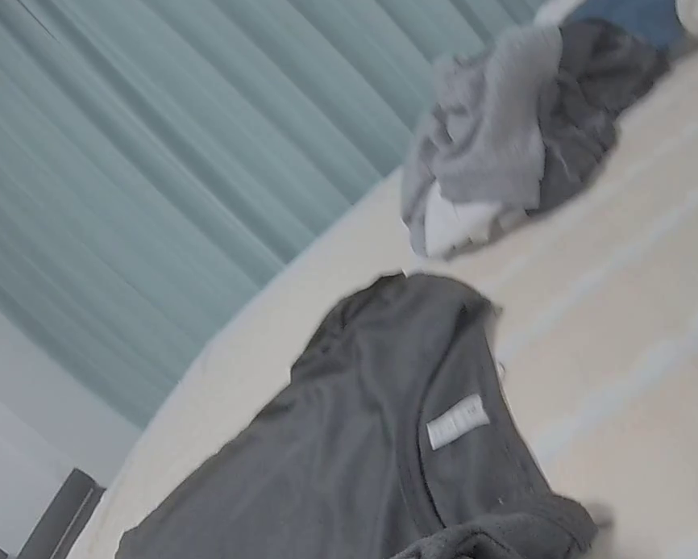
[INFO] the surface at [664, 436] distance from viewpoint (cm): 11.1
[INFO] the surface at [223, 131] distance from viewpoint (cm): 166.5
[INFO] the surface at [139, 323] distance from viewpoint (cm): 216.9
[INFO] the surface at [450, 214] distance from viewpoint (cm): 35.2
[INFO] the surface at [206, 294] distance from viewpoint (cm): 201.1
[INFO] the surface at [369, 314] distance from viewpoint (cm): 37.4
